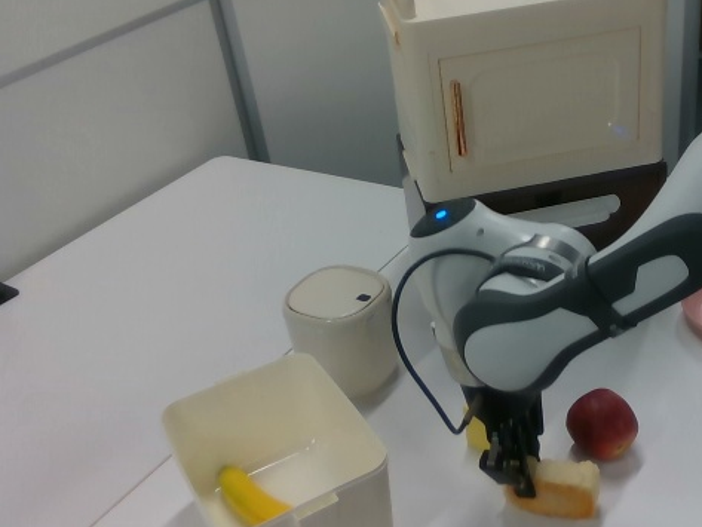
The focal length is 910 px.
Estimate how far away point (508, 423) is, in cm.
94.2
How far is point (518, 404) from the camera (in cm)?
92.0
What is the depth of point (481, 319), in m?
0.74
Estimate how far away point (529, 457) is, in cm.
101.8
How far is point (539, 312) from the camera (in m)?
0.72
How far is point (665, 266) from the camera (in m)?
0.67
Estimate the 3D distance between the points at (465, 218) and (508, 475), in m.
0.29
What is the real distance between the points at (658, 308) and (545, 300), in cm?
8.7
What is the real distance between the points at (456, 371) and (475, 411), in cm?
6.0
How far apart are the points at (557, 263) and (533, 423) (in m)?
0.27
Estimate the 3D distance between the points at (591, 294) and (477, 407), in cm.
27.5
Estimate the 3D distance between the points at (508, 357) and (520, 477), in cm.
27.3
